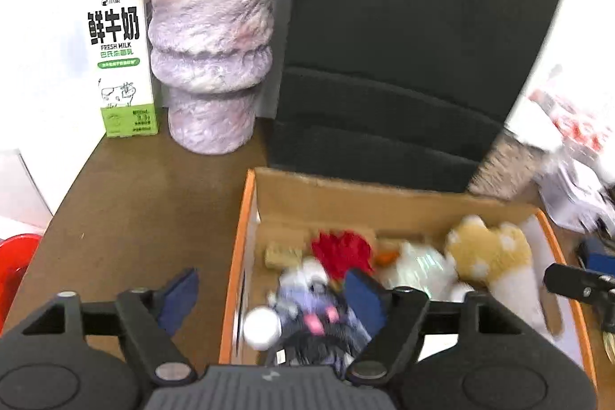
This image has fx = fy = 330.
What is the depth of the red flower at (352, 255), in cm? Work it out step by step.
Actual span ~ 5.3 cm
Edges: (314, 257), (373, 254)
Span in pixels = sqrt((373 - 314)**2 + (257 - 254)**2) = 59 px
Depth = focal length * actual span / span in pixels = 330 * 5.3 / 59 = 29.6 cm
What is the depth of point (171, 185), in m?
0.358
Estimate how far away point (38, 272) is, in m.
0.265
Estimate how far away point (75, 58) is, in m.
0.427
